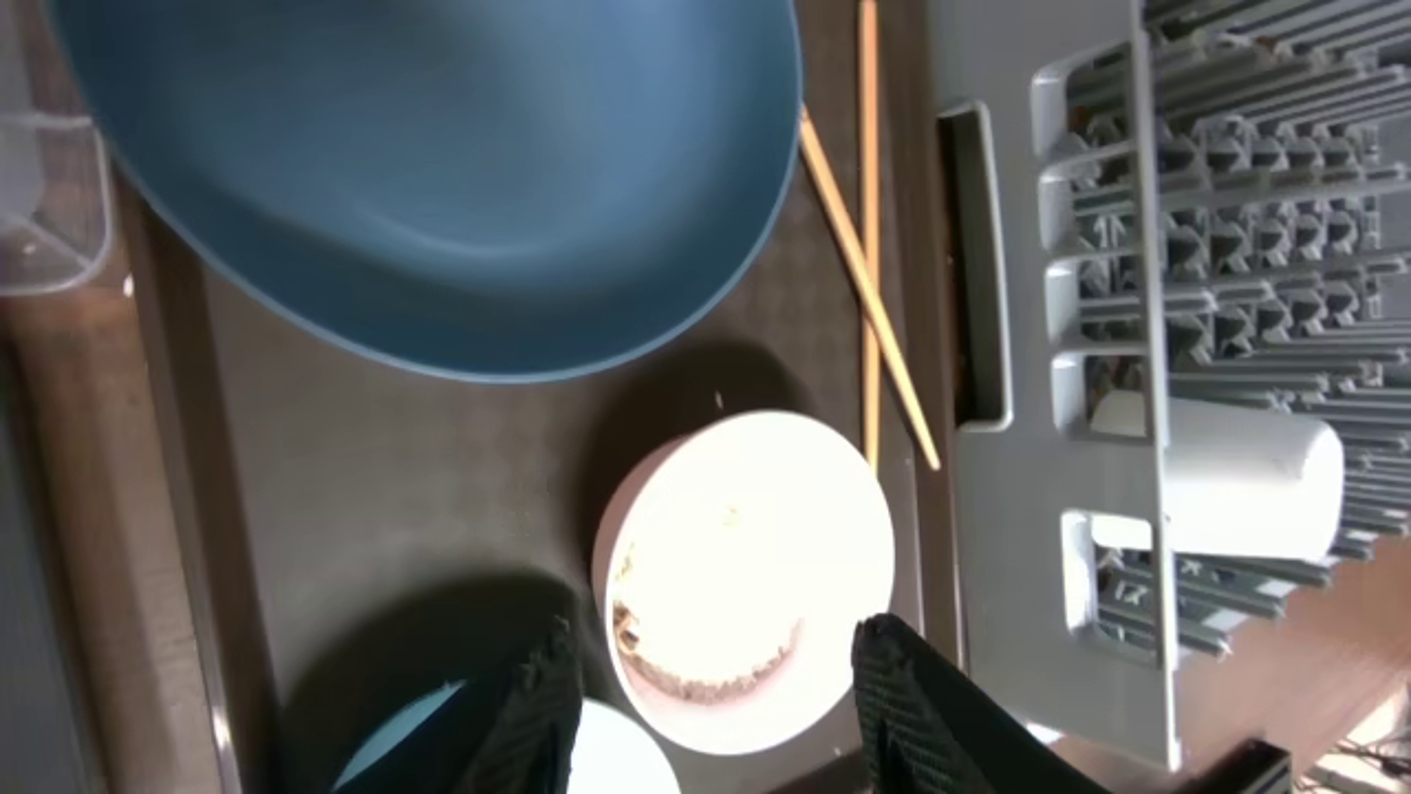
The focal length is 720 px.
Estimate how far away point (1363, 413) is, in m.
0.472
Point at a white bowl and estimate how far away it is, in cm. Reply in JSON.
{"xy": [772, 464], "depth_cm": 28.1}
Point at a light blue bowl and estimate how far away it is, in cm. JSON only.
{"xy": [477, 175], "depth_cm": 24.1}
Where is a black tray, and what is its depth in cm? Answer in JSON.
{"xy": [389, 492], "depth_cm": 23.3}
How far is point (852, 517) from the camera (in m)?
0.287
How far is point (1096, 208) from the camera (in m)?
0.294
